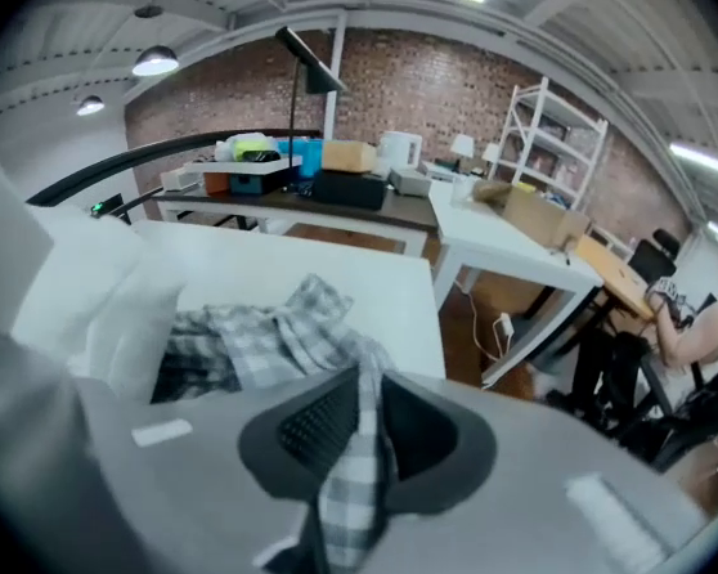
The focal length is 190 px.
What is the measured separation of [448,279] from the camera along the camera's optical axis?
1.602 ft

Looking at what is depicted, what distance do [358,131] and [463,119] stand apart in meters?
1.313

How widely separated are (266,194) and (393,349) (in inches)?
23.65

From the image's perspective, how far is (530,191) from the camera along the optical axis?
0.463 metres

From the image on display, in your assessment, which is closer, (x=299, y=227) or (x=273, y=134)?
(x=273, y=134)

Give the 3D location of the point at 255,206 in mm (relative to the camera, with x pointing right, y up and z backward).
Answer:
(-326, 247, -542)

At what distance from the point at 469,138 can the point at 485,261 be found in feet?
5.419

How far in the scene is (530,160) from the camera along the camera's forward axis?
150.5cm

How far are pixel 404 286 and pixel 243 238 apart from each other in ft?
0.977

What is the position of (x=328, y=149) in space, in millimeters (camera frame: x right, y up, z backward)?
(-87, 374, -461)

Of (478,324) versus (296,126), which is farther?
(296,126)

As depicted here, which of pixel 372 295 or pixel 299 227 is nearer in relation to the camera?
pixel 372 295

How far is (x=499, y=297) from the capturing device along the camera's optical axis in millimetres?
1405

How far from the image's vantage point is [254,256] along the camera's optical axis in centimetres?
29.2

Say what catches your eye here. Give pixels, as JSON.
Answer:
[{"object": "pillowcase", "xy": [254, 336]}]

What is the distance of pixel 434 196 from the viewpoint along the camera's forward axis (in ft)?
2.195

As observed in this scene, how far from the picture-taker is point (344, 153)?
1.511ft

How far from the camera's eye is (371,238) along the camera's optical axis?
6.444 ft
